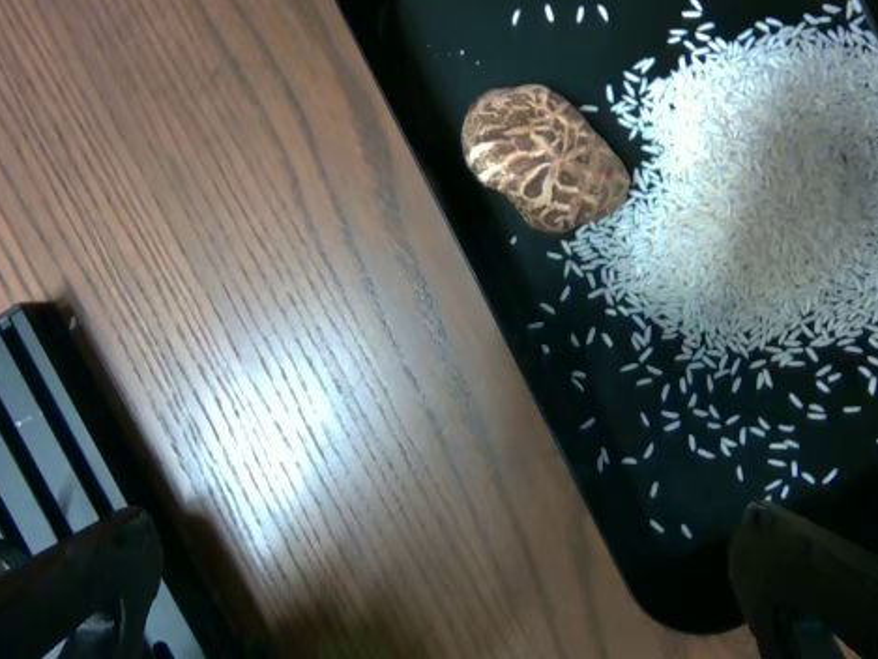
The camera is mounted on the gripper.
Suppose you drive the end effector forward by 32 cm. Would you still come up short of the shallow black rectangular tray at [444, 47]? No
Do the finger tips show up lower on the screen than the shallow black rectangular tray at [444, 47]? Yes.
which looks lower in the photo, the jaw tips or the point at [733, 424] The jaw tips are lower in the photo.
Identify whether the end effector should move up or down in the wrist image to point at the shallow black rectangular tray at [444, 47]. In the picture, up.
